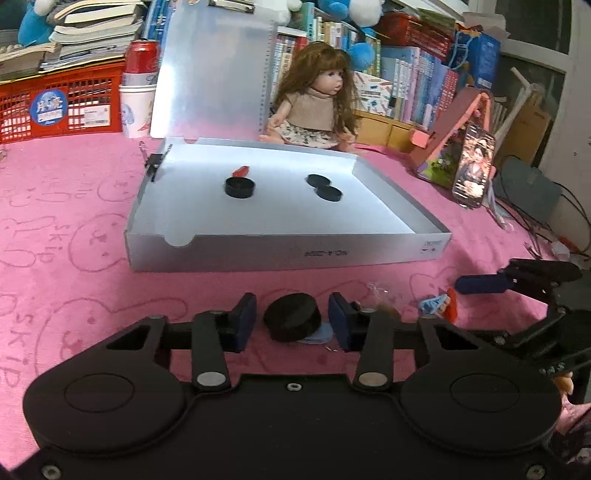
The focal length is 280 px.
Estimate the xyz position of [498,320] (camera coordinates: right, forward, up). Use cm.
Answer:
(20.4, 20.8, -8.8)

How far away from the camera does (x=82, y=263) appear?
0.164 m

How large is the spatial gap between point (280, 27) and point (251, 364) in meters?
0.607

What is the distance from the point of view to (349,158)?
0.430m

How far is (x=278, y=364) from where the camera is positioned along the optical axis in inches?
5.70

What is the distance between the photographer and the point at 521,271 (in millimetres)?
194

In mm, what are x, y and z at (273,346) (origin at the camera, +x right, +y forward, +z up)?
(-12, 154, -68)

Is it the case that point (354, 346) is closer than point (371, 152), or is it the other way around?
point (354, 346)

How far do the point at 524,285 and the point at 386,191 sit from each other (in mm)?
224

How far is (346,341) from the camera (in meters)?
0.099

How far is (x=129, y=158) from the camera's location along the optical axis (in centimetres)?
33.8

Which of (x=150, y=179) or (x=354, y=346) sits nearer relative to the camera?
(x=354, y=346)

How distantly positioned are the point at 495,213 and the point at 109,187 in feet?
2.223

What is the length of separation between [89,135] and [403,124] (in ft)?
2.454

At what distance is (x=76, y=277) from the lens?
5.98 inches

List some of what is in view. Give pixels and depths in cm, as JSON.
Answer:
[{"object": "shallow silver cardboard box", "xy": [280, 251], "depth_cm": 19.9}, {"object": "pink cloth-covered bench", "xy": [74, 229], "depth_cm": 19.1}, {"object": "puck-like plastic disc", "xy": [292, 318], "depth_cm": 14.8}]

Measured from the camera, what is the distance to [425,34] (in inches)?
22.22

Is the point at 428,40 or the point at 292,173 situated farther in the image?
the point at 428,40
